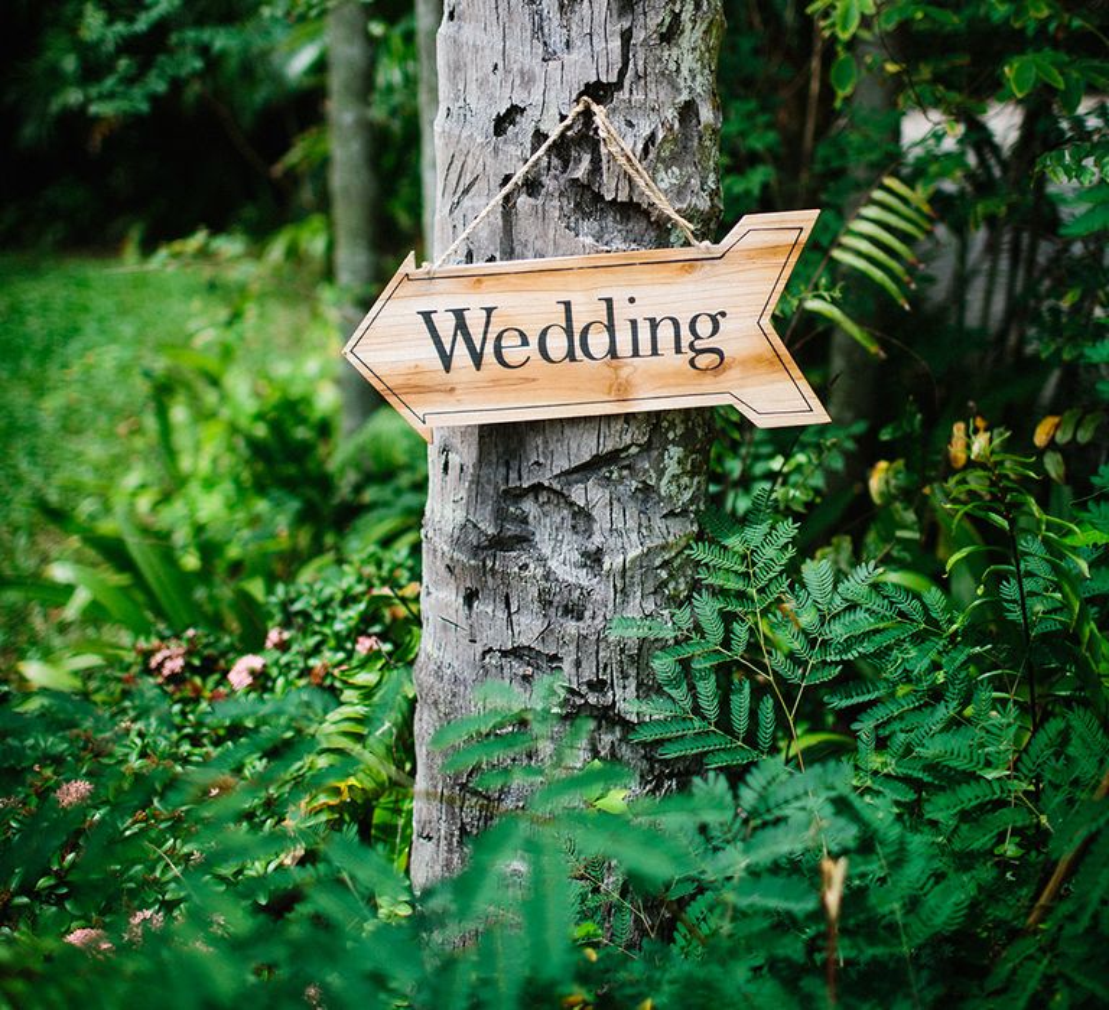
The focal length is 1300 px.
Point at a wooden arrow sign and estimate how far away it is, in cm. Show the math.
Position in the image: (591, 332)
Opposite edges: (348, 354), (768, 319)
Span in the image = √((768 − 348)² + (354 − 319)²) = 421 px
Real span ≈ 32.2 cm
Distance from the camera = focal length × real span / span in the image = 1300 × 32.2 / 421 = 99.4 cm
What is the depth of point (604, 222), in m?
0.999
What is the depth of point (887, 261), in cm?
131.1
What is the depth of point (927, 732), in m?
0.976
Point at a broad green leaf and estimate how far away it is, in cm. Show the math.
Position in the image: (162, 576)
Opposite edges: (120, 511), (194, 626)
Span in the image = √((194 − 120)² + (626 − 511)²) = 137 px
Real span ≈ 18.5 cm
Distance from the camera = focal length × real span / span in the image = 1300 × 18.5 / 137 = 175.5 cm
